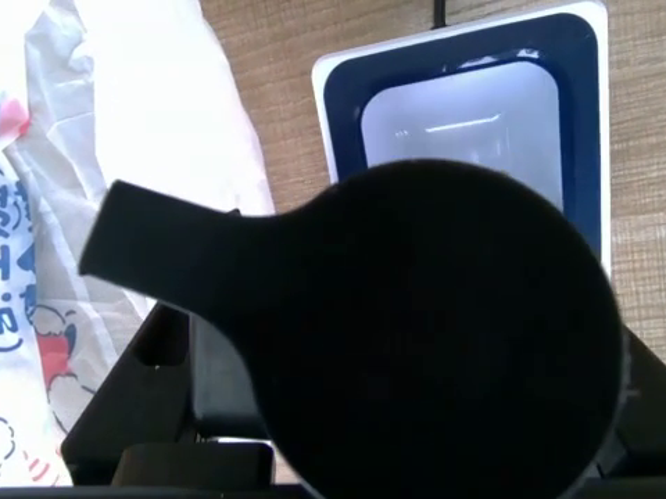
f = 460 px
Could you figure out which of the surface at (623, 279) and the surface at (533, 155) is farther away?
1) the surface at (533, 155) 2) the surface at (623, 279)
2) the surface at (623, 279)
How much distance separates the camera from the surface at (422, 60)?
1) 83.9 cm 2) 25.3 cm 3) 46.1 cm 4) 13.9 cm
4) 13.9 cm
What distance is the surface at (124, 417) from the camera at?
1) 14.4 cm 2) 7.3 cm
2) 7.3 cm
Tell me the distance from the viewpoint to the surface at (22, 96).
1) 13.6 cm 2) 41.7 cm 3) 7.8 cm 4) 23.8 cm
4) 23.8 cm
